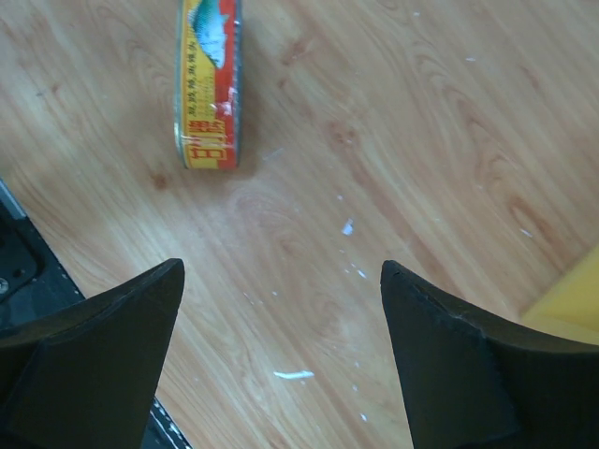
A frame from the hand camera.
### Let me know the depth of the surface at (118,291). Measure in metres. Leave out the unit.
0.11

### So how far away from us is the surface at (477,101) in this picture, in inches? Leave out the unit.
13

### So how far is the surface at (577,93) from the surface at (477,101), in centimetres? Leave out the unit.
9

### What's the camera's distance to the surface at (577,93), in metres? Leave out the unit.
0.33

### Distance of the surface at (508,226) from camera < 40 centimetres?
yes

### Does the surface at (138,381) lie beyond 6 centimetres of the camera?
yes

